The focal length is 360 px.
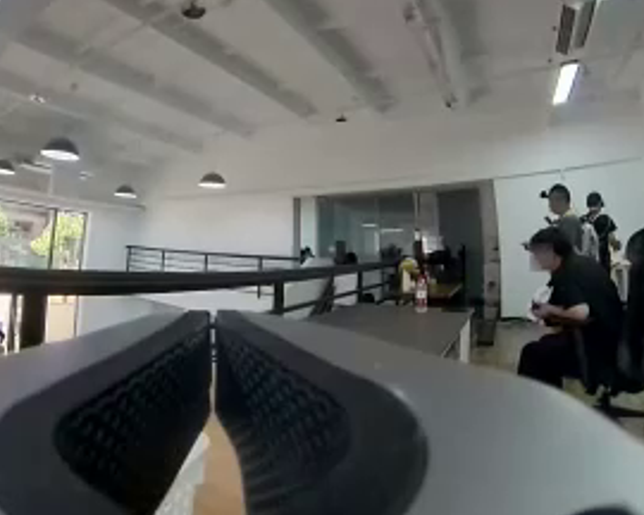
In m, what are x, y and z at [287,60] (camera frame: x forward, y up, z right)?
(4.514, 2.703, -0.378)

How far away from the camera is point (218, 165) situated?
704.9cm

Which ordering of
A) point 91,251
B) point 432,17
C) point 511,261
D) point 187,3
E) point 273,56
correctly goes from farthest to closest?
1. point 91,251
2. point 511,261
3. point 273,56
4. point 432,17
5. point 187,3

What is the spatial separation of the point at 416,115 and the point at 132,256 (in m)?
6.416

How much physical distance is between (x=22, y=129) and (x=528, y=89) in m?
9.412

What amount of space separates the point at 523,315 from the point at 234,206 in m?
5.323

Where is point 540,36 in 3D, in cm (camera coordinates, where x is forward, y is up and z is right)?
(378.0, 240.6, 287.0)

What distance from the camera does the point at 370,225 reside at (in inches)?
263.99

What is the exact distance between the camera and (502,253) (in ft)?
19.126

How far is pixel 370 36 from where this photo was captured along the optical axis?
3925mm

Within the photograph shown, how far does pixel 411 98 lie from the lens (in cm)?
594.5

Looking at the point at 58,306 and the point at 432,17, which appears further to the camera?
the point at 58,306

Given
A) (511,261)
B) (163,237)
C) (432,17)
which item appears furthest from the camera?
(163,237)

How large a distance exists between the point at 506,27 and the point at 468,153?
2.431 m

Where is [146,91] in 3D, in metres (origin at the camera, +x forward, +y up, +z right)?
(4.661, 2.480, -2.663)

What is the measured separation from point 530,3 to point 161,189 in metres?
7.341

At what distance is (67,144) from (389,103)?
5.228 metres

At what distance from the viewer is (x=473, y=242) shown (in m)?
6.250

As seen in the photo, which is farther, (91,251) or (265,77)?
(91,251)

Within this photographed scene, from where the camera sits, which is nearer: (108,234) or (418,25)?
(418,25)

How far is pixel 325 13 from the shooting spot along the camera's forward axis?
132.18 inches

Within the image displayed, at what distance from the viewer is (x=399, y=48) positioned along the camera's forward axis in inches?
166.55

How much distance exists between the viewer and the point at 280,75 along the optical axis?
497.1 centimetres
